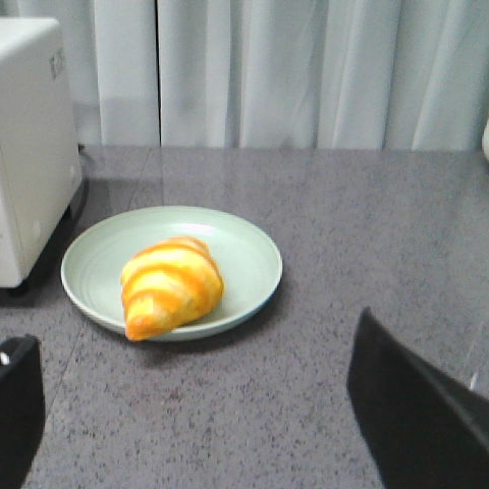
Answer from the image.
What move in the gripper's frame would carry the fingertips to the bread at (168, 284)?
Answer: 1.6 centimeters to the left / 9.4 centimeters down / 23.3 centimeters forward
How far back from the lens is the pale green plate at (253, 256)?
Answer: 48.0 centimeters
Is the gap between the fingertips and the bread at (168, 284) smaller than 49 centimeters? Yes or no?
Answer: yes
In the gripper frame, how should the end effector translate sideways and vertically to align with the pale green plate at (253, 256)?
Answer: 6.1 centimeters to the right / 11.9 centimeters down
